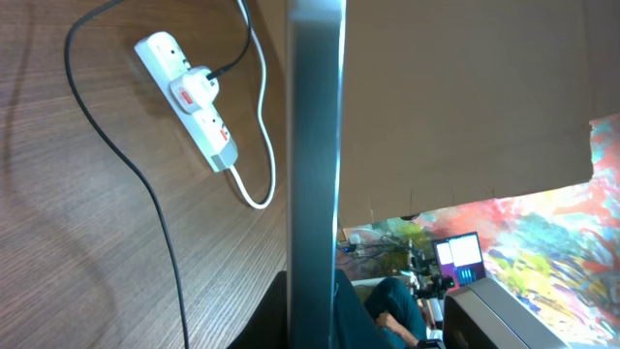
Need depth of the spot at pixel (21,245) from the camera. Answer in m. Just the number. Answer: 0.251
Need depth of the spot at pixel (176,265) from the camera. Answer in m. Just the number. Answer: 0.375
what's the real distance the spot at pixel (576,230) to the spot at pixel (445,27)
Answer in m. Just the number. Answer: 2.309
Distance from camera to the spot at pixel (417,225) minus distance to the spot at pixel (445,27): what is it, in m? Just the number. Answer: 1.747
Please tell me the depth of the spot at pixel (573,212) as seen from the camera. Answer in m. Just the number. Answer: 2.186
I need to know which of the spot at pixel (576,230) and the spot at pixel (104,47) is farther from the camera. Answer: spot at pixel (576,230)
